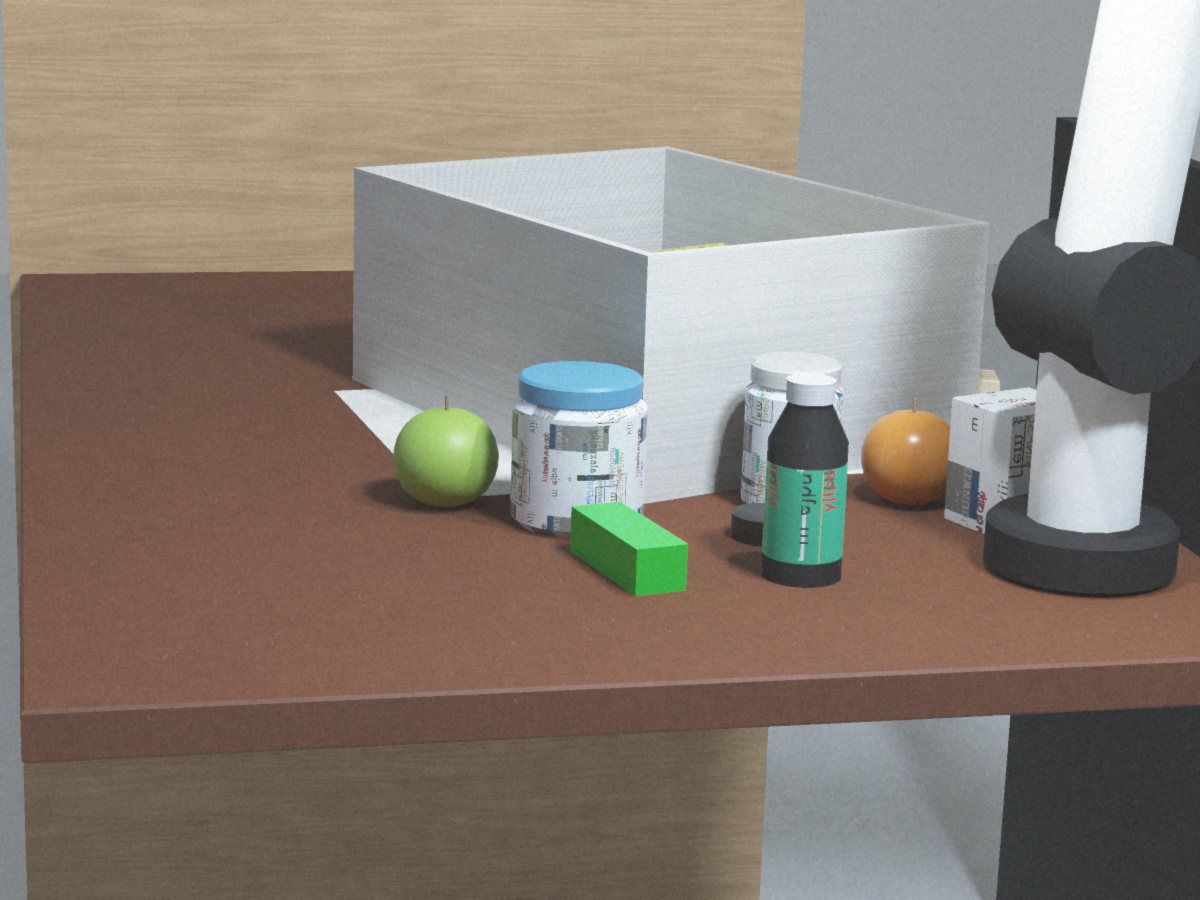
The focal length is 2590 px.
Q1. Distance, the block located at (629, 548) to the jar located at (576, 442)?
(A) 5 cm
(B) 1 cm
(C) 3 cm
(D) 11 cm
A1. (D) 11 cm

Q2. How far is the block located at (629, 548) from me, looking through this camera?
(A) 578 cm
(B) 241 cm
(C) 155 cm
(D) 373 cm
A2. (C) 155 cm

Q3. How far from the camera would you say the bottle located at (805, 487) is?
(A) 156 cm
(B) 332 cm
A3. (A) 156 cm

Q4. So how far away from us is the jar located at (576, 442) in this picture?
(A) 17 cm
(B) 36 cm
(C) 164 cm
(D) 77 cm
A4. (C) 164 cm

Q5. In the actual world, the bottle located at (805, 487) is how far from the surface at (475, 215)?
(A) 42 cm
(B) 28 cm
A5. (A) 42 cm

